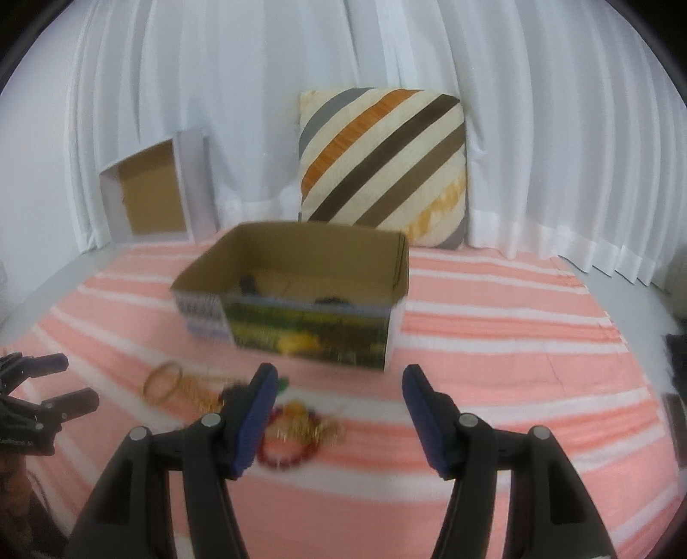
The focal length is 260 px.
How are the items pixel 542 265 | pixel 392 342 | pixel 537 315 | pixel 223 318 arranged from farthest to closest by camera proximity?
pixel 542 265
pixel 537 315
pixel 223 318
pixel 392 342

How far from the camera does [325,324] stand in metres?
0.256

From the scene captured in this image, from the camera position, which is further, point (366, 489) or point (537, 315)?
point (537, 315)

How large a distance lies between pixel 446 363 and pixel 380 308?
0.399ft

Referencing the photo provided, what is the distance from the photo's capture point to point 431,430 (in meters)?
0.075

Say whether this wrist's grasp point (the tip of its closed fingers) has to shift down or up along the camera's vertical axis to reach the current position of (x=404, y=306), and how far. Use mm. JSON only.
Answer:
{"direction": "up", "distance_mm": 27}

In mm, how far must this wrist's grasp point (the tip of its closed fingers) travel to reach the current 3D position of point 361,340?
132

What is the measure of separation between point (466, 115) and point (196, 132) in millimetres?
668

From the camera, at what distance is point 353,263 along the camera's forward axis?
16.86 inches

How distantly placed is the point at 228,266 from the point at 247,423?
38.8 cm

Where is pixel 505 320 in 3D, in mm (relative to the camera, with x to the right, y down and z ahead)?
(254, 36, 343)

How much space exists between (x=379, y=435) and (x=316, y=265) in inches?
11.88

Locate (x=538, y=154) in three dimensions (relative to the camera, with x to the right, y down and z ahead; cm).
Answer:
(46.0, -33.0, 40.8)

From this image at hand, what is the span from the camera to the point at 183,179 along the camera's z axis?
525 mm

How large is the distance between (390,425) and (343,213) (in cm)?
44.6

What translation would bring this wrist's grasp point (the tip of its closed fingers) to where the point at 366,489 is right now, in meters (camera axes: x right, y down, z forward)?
(0.022, 0.118, 0.042)

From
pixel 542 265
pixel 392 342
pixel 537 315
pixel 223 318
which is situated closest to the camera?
pixel 392 342

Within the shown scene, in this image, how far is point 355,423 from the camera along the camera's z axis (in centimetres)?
22.7

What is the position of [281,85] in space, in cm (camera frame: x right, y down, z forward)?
(-13.6, -50.6, 46.9)

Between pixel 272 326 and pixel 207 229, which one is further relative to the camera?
pixel 207 229

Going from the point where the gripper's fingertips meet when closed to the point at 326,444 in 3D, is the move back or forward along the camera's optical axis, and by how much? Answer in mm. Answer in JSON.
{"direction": "forward", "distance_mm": 79}

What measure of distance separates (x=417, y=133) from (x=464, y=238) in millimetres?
264

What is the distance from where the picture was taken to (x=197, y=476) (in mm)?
48

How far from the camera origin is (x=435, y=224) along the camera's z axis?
0.524 meters

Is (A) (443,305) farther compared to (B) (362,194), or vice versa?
(B) (362,194)

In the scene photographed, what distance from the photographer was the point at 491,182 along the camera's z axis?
0.489 meters

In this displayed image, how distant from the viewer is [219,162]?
23.92 inches
